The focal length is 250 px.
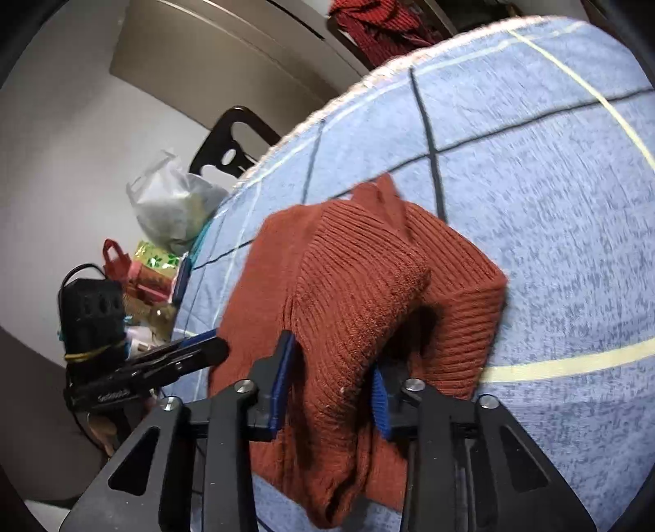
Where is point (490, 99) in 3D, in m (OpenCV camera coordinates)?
(0.134, -0.143, 0.133)

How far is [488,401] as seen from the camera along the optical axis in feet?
0.203

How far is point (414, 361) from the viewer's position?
0.316ft

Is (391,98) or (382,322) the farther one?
(391,98)

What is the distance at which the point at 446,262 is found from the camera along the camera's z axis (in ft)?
0.372

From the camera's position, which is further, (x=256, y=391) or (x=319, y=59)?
(x=319, y=59)

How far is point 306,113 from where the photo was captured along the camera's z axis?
0.893 m

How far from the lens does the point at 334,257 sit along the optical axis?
0.119 m

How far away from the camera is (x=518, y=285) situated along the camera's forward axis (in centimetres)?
9.0

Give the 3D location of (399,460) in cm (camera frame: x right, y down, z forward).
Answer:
(3.1, 7.8, 8.1)

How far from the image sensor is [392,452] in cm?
8.5

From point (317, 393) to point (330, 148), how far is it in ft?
0.916

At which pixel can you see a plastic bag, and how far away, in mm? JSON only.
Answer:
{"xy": [172, 204], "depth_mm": 718}

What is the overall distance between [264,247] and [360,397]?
5.99 inches

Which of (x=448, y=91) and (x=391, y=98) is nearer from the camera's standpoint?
(x=448, y=91)

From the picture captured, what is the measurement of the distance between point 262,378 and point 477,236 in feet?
0.404

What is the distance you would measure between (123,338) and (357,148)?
30.8 centimetres

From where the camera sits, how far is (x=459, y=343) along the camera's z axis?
0.298 feet
